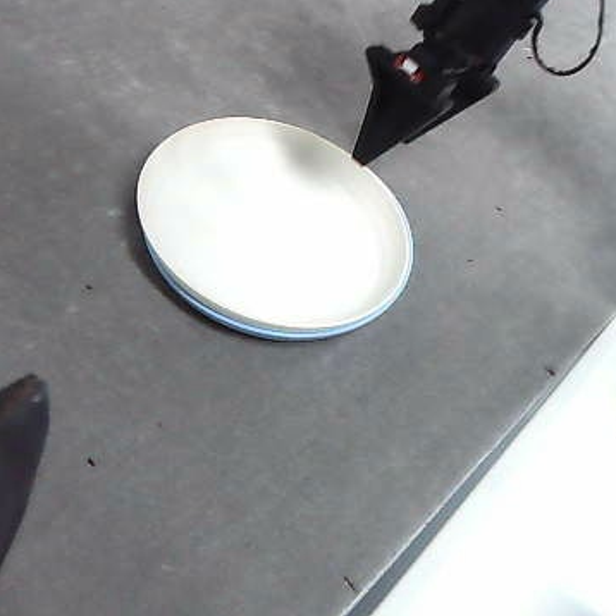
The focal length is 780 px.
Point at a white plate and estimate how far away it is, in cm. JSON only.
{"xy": [283, 238], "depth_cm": 57.9}
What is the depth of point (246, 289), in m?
0.54
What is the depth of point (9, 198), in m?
0.55
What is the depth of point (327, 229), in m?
0.60
